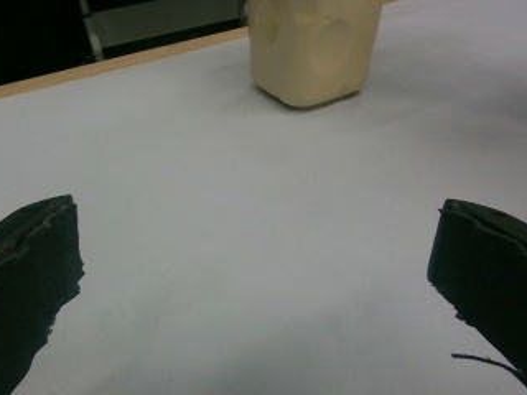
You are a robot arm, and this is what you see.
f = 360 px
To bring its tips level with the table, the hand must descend 7 centimetres.
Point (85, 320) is 0 centimetres above the table.
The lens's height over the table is 15 centimetres.
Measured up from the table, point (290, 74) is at 3 centimetres.
